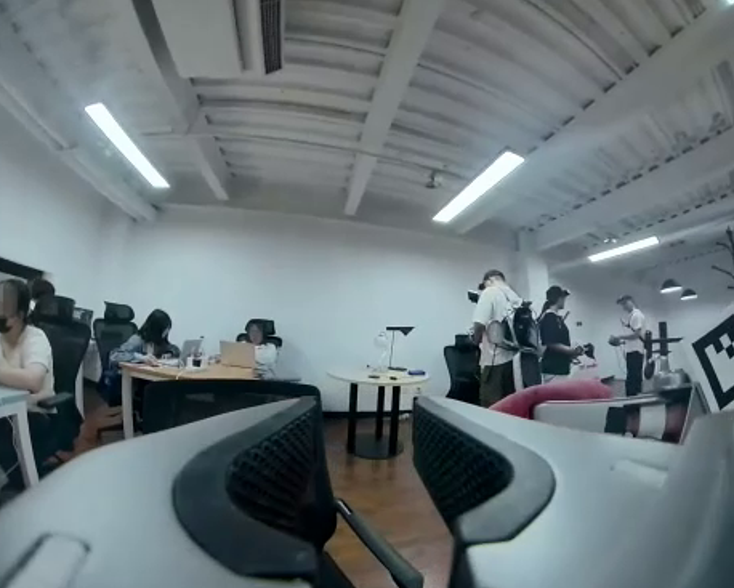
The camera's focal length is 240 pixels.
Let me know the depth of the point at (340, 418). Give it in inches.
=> 108.8 inches
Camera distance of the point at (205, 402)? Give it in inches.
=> 21.0 inches
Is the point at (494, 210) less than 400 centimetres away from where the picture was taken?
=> Yes
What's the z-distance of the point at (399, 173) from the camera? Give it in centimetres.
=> 258.9 centimetres
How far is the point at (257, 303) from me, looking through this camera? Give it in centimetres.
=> 275.5 centimetres
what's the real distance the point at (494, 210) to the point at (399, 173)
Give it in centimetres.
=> 123.8 centimetres
